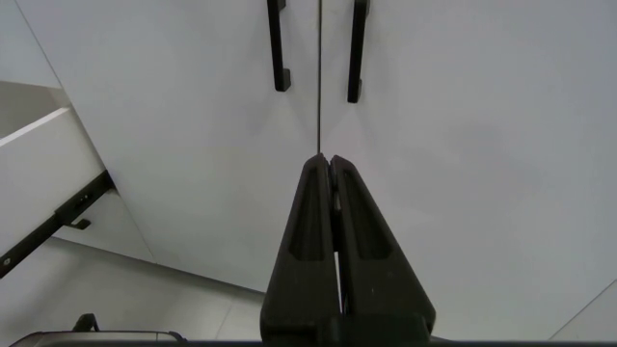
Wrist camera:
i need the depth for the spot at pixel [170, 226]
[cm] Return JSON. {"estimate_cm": 61.8}
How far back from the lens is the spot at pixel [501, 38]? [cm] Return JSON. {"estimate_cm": 27.8}
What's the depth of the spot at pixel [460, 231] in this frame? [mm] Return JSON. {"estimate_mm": 429}
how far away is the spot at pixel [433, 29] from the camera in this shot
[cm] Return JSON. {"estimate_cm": 28.9}
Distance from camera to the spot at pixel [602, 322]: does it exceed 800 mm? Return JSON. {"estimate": false}
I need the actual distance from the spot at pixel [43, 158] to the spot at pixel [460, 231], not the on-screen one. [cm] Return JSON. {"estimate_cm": 62.3}
